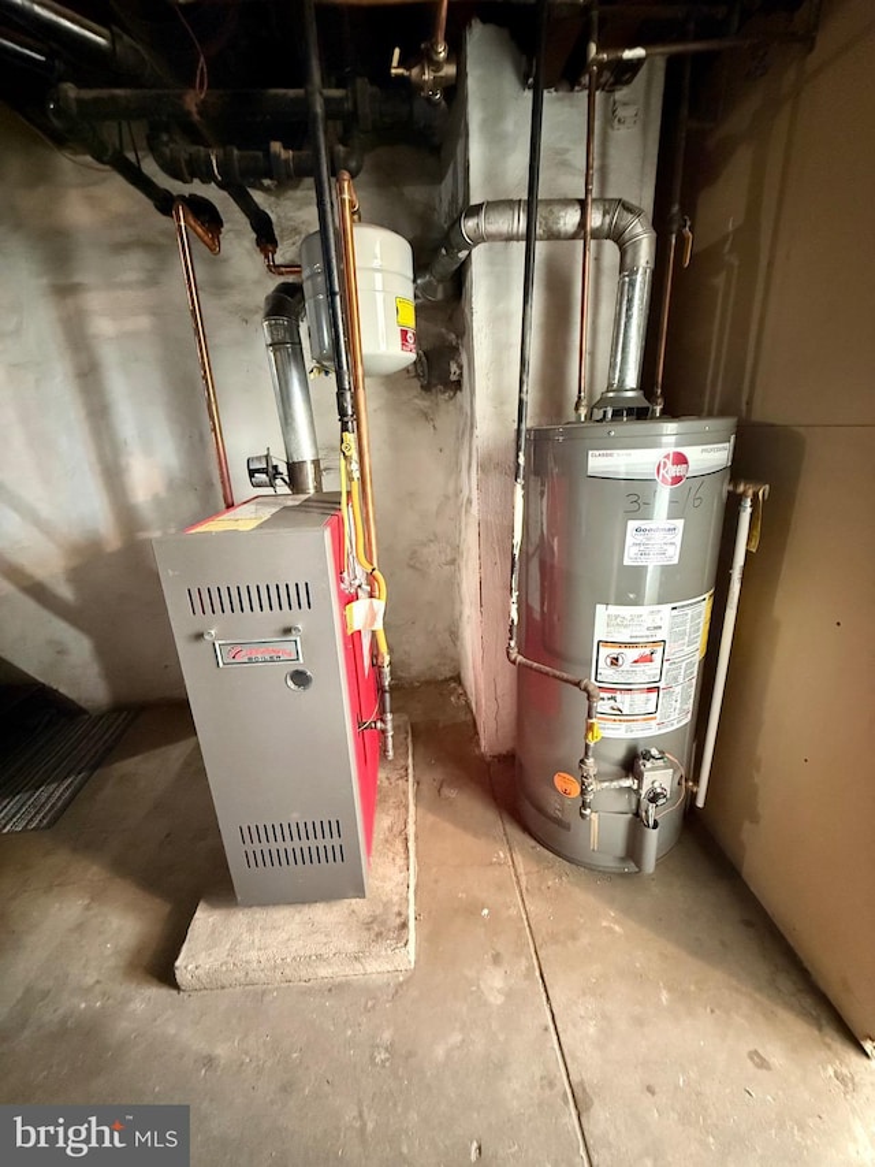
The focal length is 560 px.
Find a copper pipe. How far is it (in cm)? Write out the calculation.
Position in the image: (357, 353)
Edge pixels: (343, 170), (373, 567)
Size in the image = √((373 − 343)² + (567 − 170)²) = 398 px
Actual size ≈ 100.6 cm
Depth = focal length × actual size / size in the image = 560 × 100.6 / 398 = 141.5 cm
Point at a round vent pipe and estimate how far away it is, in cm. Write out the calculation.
Position in the image: (291, 385)
Edge pixels: (280, 283), (305, 491)
Size in the image = √((305 − 280)² + (491 − 283)²) = 209 px
Actual size ≈ 68.7 cm
Depth = focal length × actual size / size in the image = 560 × 68.7 / 209 = 184.1 cm
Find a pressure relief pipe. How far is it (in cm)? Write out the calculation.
Position in the image: (726, 631)
Edge pixels: (699, 806), (751, 483)
Size in the image = √((751 − 699)² + (806 − 483)²) = 327 px
Actual size ≈ 86.9 cm
Depth = focal length × actual size / size in the image = 560 × 86.9 / 327 = 148.8 cm
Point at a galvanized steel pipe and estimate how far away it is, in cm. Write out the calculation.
Position in the image: (570, 229)
Edge pixels: (469, 207), (644, 313)
Size in the image = √((644 − 469)² + (313 − 207)²) = 205 px
Actual size ≈ 57.0 cm
Depth = focal length × actual size / size in the image = 560 × 57.0 / 205 = 155.7 cm
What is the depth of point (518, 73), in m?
1.56
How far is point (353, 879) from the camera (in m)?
1.54
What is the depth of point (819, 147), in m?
1.27
